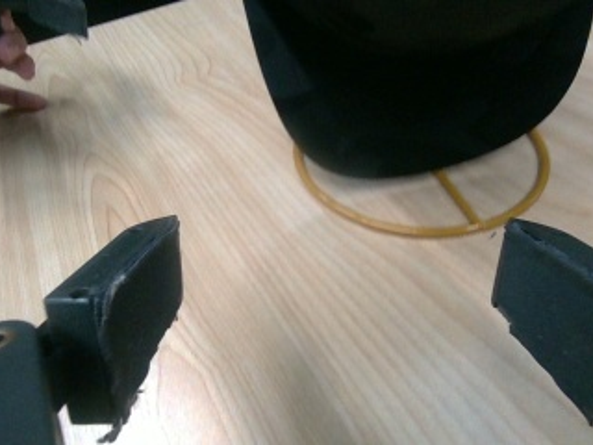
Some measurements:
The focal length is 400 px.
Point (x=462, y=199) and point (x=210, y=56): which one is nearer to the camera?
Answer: Point (x=462, y=199)
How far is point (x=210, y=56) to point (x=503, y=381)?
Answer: 35.6 cm
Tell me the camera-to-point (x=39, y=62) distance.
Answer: 40.9 cm
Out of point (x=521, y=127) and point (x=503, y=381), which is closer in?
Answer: Point (x=503, y=381)
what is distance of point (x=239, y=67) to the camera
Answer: 36.4 cm
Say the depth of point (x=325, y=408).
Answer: 16.2 cm
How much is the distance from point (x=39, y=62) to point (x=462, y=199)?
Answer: 42.7 cm
